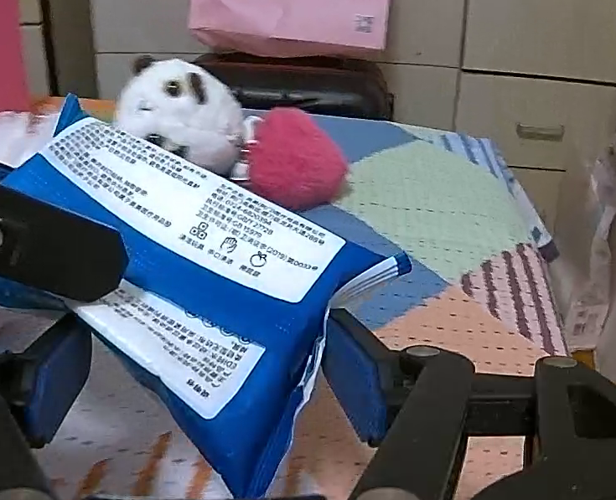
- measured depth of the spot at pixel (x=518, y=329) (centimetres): 28
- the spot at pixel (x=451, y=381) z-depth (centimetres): 9
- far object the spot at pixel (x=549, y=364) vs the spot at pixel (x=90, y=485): spot at pixel (x=90, y=485)
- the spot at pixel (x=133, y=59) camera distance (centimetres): 114
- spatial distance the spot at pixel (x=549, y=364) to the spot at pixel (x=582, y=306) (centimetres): 119
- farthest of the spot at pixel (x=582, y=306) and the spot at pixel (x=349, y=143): spot at pixel (x=582, y=306)
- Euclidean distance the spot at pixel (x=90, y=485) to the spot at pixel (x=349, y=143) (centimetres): 31
